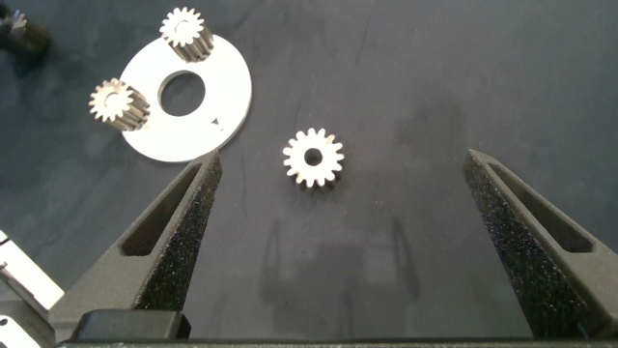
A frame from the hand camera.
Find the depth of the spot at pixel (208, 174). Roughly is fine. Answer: That's 11 centimeters.
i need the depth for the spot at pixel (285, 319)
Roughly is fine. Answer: Depth: 26 centimeters.
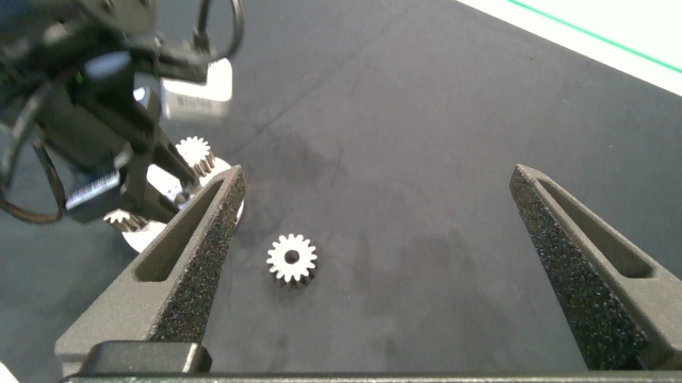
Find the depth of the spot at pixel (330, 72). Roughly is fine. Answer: That's 53 centimeters.
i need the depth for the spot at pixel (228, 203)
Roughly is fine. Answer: Depth: 11 centimeters.
